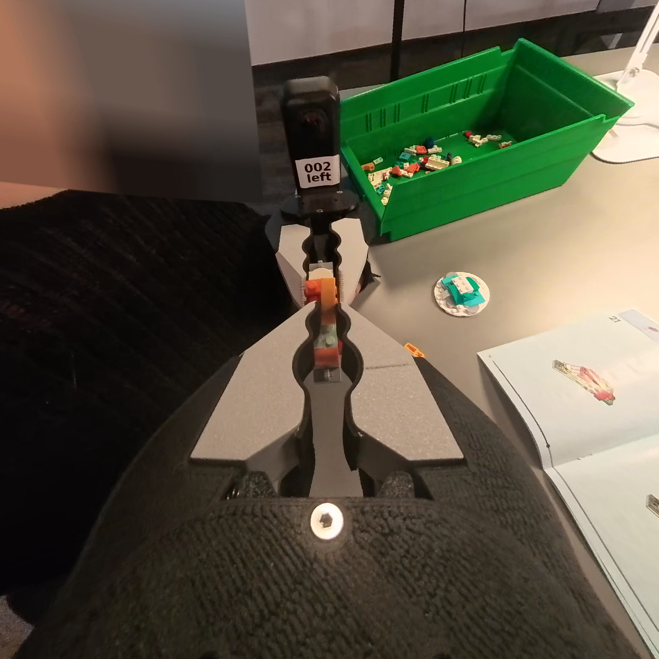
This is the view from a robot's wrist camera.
> Less than 20 cm from the camera: is that where point 512,378 is? True or false?
false
> How far into the scene is point 610,84, counting from the camera? Round it. Tell me briefly.
47 cm from the camera.
> depth of point 628,315
Round it. Tell me briefly.
About 29 cm.
> Straight-line distance, point 254,354 to point 615,347? Round it. Tell me briefly.
roughly 36 cm
> Depth of point 658,302 from the viewer? Round it. Tell me briefly.
Close to 31 cm.
> point 615,347 or point 254,354 nearer to camera
Tell me briefly.
Point 254,354, by the look of it.
> Where along the depth axis is point 206,218, counting from the camera? Round it. Tell me briefly.
Depth: 26 cm.
> Kindly provide the distance between point 512,378 and point 206,218. Round it. Tell me briefly.
Looks like 34 cm.
